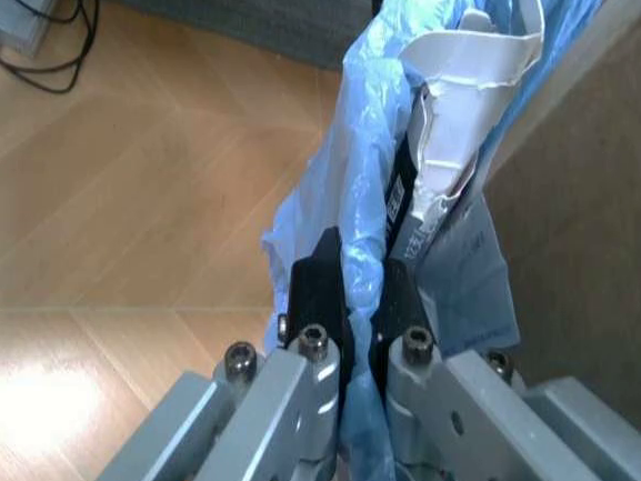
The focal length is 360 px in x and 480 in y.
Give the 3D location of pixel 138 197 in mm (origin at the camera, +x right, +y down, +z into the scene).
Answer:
(-443, -79, 872)

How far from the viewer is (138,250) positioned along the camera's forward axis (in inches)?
33.15

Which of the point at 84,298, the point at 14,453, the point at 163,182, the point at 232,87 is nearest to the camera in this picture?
the point at 14,453

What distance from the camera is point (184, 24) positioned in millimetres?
1042

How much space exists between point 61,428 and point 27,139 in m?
0.487

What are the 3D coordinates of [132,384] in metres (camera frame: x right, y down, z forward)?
(-0.407, 0.235, 0.770)

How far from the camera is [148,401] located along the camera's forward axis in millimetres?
774

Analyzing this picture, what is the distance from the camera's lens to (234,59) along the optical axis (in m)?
1.084

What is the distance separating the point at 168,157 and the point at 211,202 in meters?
0.139

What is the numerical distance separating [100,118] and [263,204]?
0.432 meters

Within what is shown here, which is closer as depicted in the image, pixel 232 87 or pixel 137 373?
pixel 137 373

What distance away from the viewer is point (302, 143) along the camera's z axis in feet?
3.635

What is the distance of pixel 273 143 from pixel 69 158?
51.1cm

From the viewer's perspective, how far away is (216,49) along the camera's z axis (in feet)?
3.496

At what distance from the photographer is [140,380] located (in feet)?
2.554

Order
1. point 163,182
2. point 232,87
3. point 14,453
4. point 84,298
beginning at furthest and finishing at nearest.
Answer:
point 232,87 > point 163,182 > point 84,298 > point 14,453

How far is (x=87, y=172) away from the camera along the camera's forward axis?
83.9 centimetres

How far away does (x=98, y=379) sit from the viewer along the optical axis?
2.450 feet

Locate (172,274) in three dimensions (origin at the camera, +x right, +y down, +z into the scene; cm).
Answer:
(-35.4, 6.2, 86.0)

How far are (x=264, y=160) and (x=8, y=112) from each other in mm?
596

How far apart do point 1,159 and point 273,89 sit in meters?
0.683

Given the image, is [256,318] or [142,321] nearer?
[142,321]
